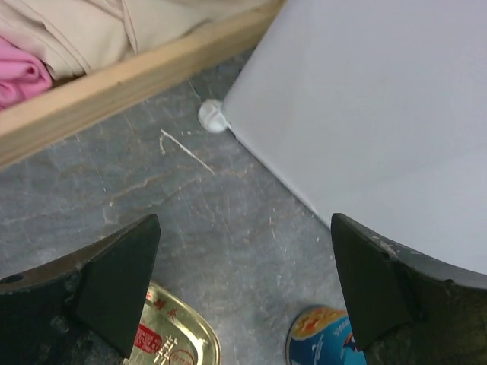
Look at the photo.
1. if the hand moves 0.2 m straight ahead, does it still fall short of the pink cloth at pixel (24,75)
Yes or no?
no
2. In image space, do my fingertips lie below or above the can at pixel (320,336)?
above
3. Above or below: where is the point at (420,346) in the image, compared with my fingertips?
below
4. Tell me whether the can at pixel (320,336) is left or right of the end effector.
right
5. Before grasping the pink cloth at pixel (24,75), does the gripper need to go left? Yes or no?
yes
